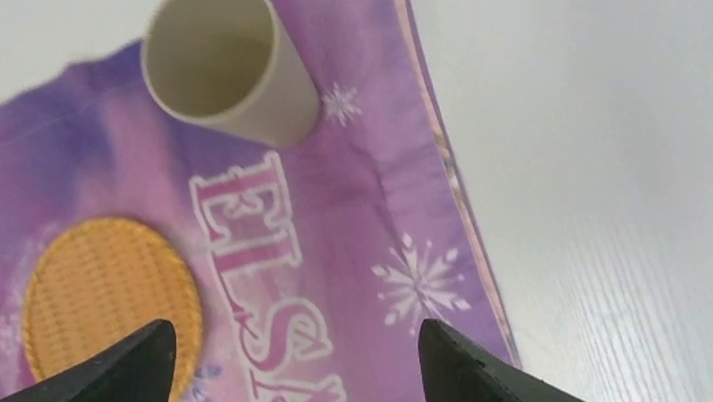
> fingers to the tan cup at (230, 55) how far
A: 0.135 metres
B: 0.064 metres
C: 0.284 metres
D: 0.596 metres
C: 0.284 metres
